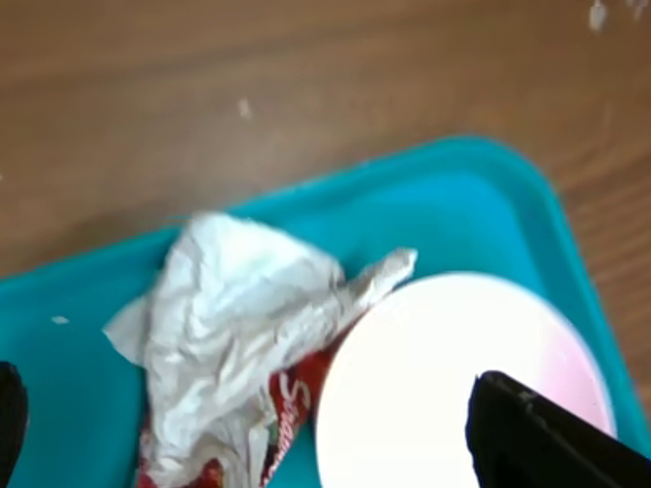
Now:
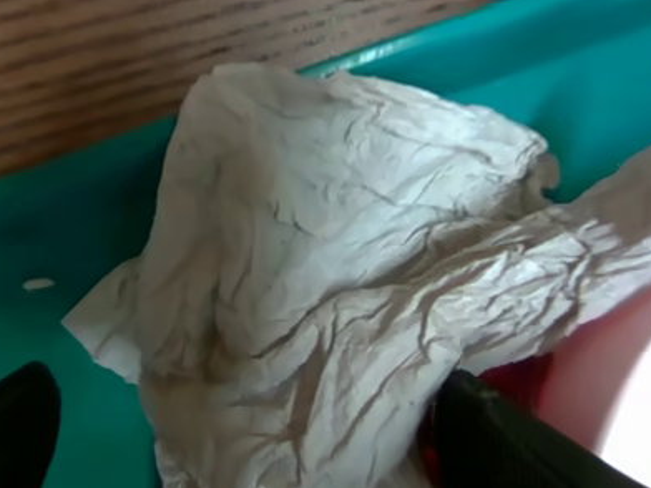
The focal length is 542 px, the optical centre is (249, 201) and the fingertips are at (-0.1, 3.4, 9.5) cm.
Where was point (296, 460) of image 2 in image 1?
[215, 384]
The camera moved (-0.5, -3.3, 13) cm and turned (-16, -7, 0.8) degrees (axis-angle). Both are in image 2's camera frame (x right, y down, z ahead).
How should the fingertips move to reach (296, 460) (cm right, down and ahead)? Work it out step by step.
In image 1: (215, 384)
Lens distortion: small
Without the rotation = (215, 384) rotated by (16, 7, -0.8) degrees = (283, 226)
Parallax in y = 226 - 460 = -234 px
Pixels from centre = 226 - 201 = 25 px
Depth = (focal length * move down - pixels from centre * move ahead) / parallax = (542 * (-3.3) - 25 * 13) / (-234) = (-1788.6 - 325) / (-234) = -2113.6 / (-234) = 9.0 cm
Right of the camera = (x - centre x) * depth / focal length = (296 - 249) * 9.0 / 542 = 0.8 cm
Down from the camera = (y - centre y) * depth / focal length = (460 - 201) * 9.0 / 542 = 4.3 cm
Offset = (right, down, depth) - fingertips = (0.8, 4.3, 9.0) - (-0.1, 3.4, 9.5) = (0.9, 0.9, -0.5) cm
Between the fingers? yes
